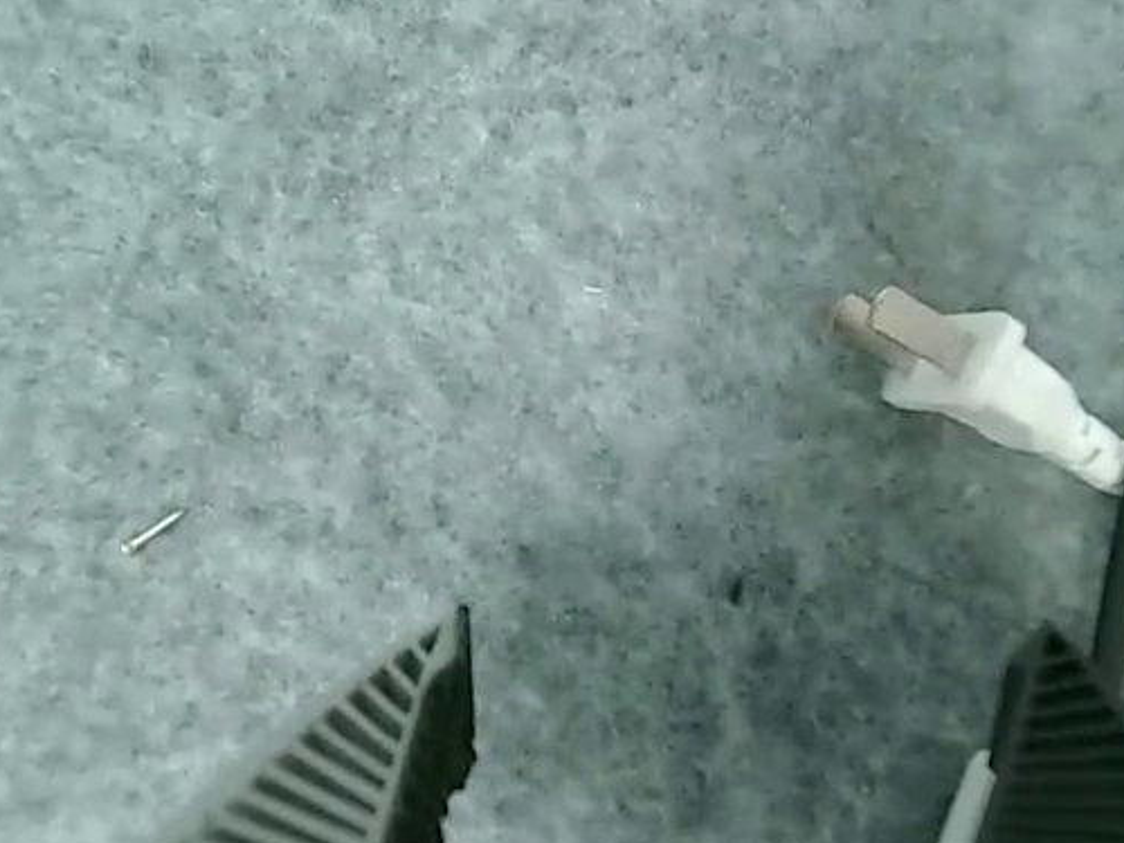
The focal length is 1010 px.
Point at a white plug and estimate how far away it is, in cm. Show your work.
Position in the image: (967, 363)
Endpoints: (834, 311), (1100, 421)
Apparent size = √((1100 − 834)² + (421 − 311)²) = 288 px
Actual size ≈ 4.1 cm
Depth = focal length × actual size / apparent size = 1010 × 4.1 / 288 = 14.4 cm
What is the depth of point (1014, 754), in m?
0.10
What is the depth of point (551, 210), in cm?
15.7
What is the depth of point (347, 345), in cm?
15.3
